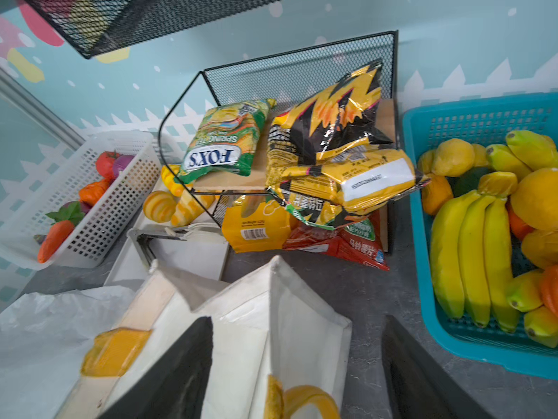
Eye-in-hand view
Q: After a vertical cut through the gripper's center, which piece, right or left, should I keep to get rid of the yellow packet at <253, 227>?
A: right
Q: Coming at the yellow packet at <253, 227> from the side opposite the red packet at <338, 245>: is that the right or left in the camera image?
A: left
